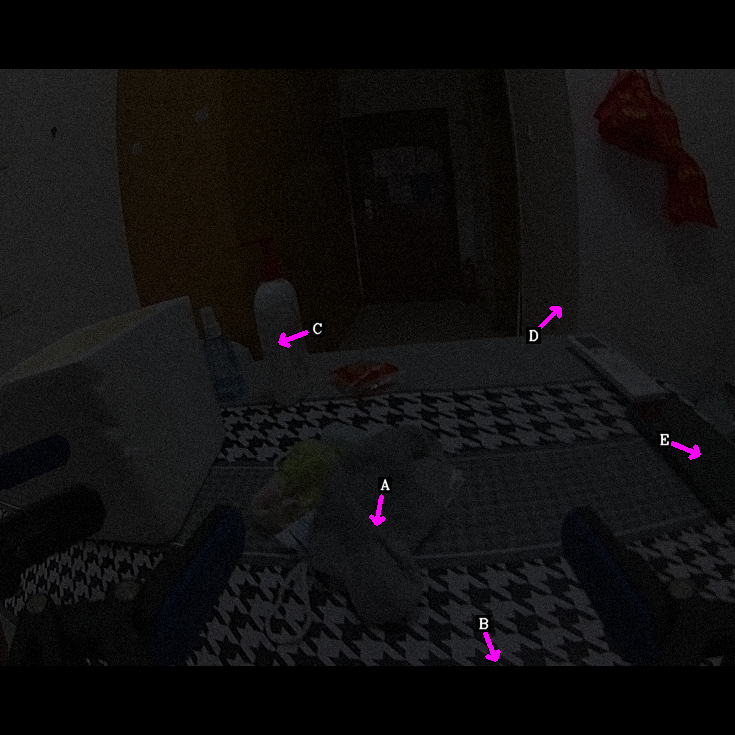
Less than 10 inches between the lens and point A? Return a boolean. True
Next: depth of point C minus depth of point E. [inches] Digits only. 8
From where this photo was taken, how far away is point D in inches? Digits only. 56
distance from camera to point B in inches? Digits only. 6
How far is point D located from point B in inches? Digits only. 60
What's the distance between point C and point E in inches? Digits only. 17
